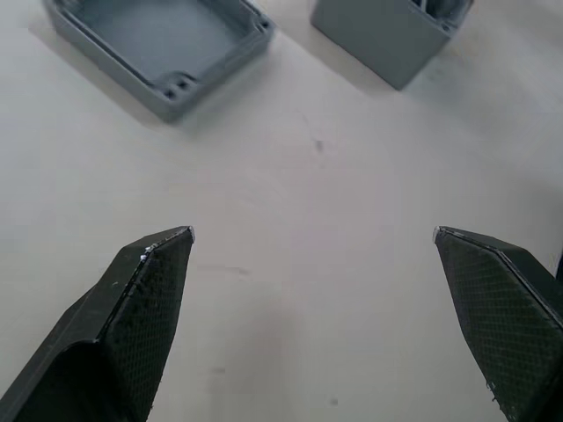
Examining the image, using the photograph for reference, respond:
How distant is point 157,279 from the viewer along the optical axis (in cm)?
7.3

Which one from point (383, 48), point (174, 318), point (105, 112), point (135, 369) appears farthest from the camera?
point (383, 48)

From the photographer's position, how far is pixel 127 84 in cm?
16.2

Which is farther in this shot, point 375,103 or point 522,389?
point 375,103

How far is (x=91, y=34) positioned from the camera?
0.154 meters

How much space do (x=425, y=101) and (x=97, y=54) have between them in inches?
7.59

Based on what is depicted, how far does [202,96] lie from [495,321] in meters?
0.154

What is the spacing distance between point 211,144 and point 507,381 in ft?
0.478

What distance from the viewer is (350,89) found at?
0.213 metres

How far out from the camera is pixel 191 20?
18.9 centimetres

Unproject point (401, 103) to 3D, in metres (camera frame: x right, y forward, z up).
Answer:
(0.076, 0.221, 0.068)

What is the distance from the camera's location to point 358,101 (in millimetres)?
211

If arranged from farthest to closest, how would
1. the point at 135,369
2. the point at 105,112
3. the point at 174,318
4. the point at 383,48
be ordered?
the point at 383,48
the point at 105,112
the point at 174,318
the point at 135,369

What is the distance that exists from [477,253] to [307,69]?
0.162 metres

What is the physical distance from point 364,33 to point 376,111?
4.5 centimetres

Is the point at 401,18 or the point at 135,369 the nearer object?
the point at 135,369

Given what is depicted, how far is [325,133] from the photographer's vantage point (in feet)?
0.638

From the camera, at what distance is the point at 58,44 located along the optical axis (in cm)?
16.5

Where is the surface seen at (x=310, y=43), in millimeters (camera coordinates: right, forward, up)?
(17, 216, 104)

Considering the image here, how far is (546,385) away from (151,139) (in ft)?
0.531

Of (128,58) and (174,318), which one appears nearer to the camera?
(174,318)

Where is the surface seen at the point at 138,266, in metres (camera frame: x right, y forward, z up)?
(-0.028, 0.068, -0.011)

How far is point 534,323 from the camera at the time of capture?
0.200ft
